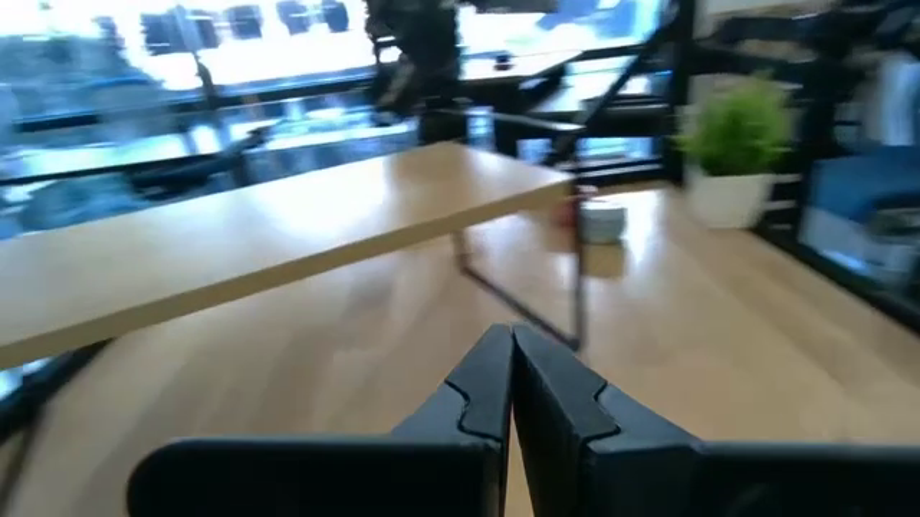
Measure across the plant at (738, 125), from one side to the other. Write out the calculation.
True size ≈ 9.7 cm
Opposite edges: (711, 98), (774, 161)
Size in pixels = √((774 − 711)² + (161 − 98)²) = 89 px
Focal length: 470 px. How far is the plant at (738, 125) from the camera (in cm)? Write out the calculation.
Distance = focal length × true size / size in pixels = 470 × 9.7 / 89 = 51.2 cm
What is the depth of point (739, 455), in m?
0.03
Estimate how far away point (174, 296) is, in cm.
22.3
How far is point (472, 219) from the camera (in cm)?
27.5
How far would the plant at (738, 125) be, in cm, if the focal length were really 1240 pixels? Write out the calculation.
Distance = focal length × true size / size in pixels = 1240 × 9.7 / 89 = 135.1 cm
